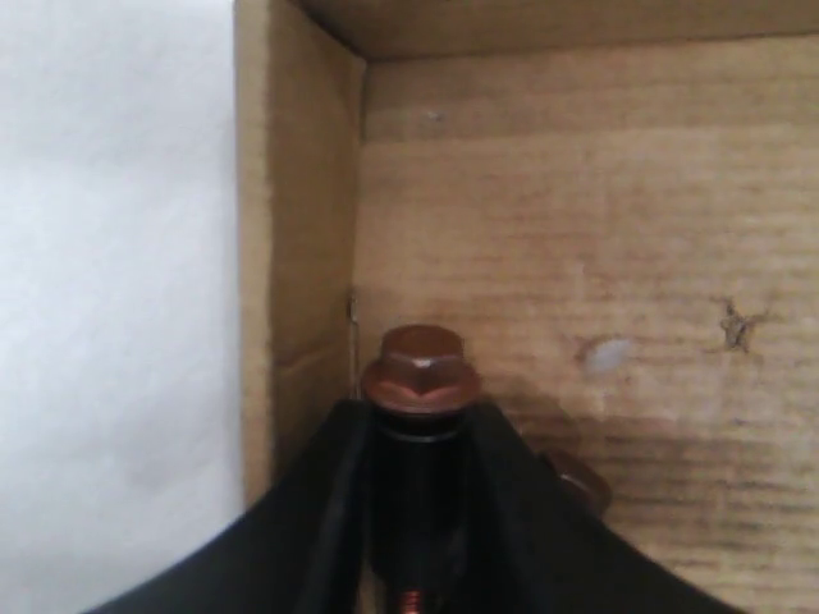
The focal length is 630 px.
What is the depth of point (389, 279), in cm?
12.0
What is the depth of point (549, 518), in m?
0.078
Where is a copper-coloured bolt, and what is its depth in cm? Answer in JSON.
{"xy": [422, 376], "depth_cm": 10.0}
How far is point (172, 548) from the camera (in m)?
0.120
